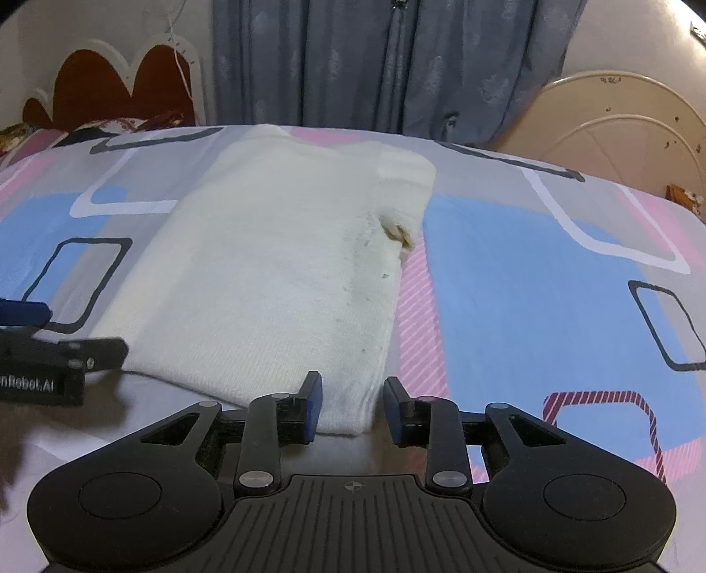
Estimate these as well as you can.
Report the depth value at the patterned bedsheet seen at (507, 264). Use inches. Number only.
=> 9.1
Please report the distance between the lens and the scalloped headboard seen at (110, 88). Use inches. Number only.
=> 37.6
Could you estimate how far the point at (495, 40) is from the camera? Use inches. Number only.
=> 30.7
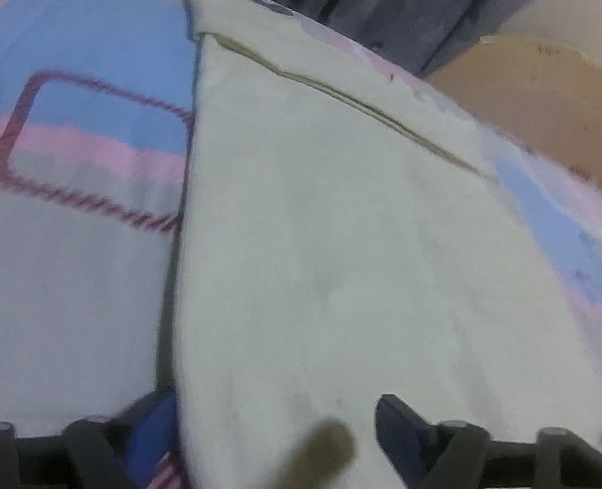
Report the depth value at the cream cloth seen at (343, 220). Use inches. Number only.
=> 10.4
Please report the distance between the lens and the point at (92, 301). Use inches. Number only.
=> 5.7
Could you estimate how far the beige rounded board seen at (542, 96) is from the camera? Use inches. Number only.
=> 67.4
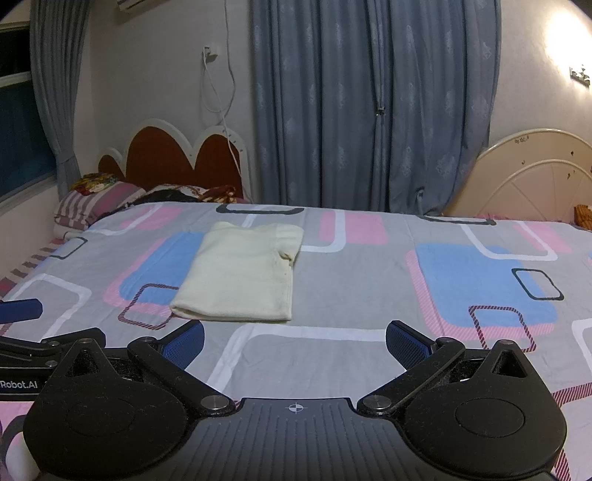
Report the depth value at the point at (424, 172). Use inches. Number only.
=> 51.2
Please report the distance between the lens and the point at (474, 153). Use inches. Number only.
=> 46.1
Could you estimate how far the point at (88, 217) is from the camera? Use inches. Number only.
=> 51.9
